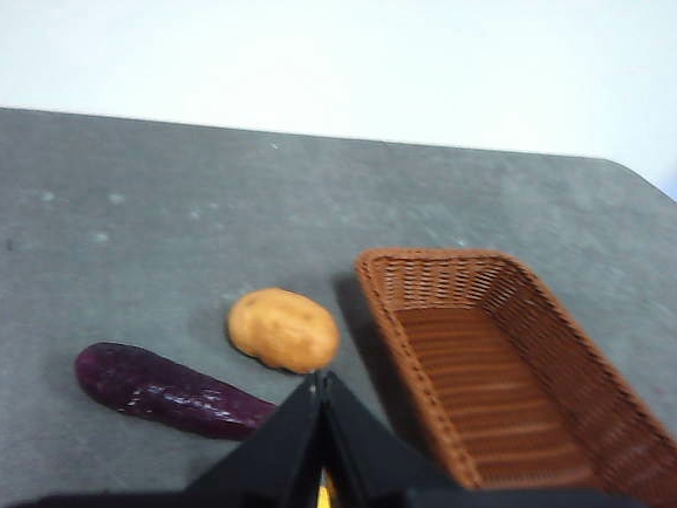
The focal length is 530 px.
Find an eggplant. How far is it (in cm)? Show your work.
Position in the image: (165, 391)
Edges: (160, 421), (181, 366)
Apparent size = sqrt((181 - 160)**2 + (421 - 366)**2) = 59 px
True size ~ 3.9 cm
Distance = focal length * true size / apparent size = 530 * 3.9 / 59 = 35.0 cm
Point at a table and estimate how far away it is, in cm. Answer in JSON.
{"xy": [113, 234], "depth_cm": 52.0}
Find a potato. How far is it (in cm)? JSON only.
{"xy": [282, 329], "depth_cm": 40.9}
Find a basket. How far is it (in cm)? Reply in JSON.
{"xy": [499, 364], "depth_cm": 50.4}
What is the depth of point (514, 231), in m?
0.736
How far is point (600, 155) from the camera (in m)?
1.051
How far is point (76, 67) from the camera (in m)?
0.650
